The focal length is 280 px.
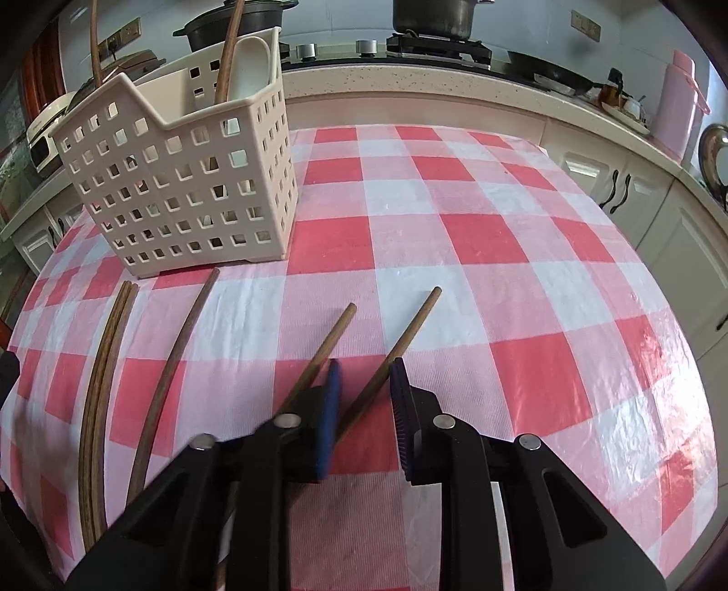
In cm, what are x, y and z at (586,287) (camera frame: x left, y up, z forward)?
(-16.6, 1.0, 16.4)

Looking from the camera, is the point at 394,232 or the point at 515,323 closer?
the point at 515,323

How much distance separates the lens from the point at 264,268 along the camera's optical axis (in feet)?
0.582

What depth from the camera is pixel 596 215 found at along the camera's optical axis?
8.98 inches

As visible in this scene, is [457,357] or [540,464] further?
[457,357]

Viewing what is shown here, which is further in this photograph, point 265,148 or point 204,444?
point 265,148

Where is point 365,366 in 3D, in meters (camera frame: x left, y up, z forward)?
(0.000, -0.032, 0.136)

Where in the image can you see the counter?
(500,282)

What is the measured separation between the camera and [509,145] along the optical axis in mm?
332

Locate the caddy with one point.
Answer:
[191, 191]

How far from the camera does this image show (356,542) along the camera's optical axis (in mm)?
84

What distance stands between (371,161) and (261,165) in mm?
179

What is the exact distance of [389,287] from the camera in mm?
166

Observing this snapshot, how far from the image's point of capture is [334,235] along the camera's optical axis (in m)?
0.196

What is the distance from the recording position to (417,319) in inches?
5.94

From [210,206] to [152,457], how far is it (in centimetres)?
14.5

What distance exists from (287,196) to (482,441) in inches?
7.16

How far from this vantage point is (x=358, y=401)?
124mm

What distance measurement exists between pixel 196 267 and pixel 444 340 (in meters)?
0.176
